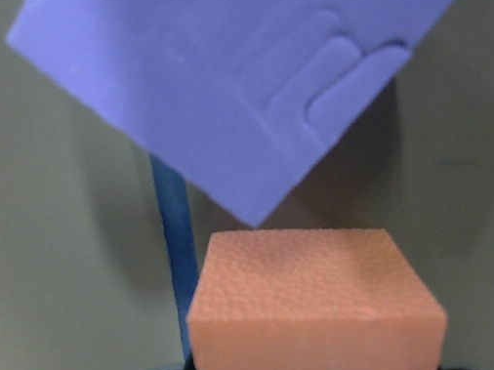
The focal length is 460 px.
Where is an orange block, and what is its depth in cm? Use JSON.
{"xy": [316, 327], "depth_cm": 10.3}
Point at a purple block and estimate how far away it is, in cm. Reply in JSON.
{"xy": [238, 86], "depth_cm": 8.5}
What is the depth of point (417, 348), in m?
0.104
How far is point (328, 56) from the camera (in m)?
0.084
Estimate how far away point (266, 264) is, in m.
0.127
